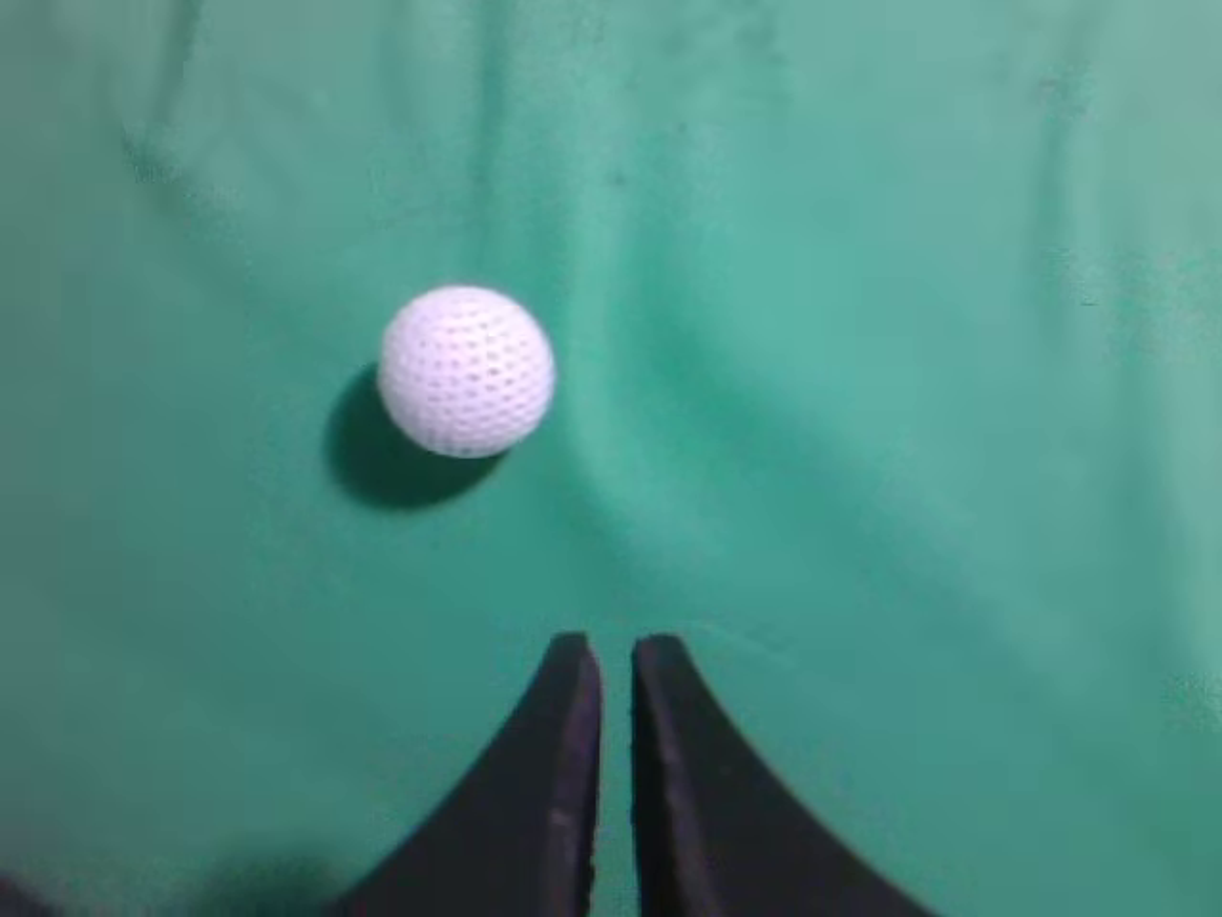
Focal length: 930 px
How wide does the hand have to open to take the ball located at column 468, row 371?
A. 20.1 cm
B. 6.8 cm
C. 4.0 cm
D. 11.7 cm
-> C. 4.0 cm
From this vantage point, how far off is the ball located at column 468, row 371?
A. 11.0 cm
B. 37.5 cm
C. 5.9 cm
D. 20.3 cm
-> D. 20.3 cm
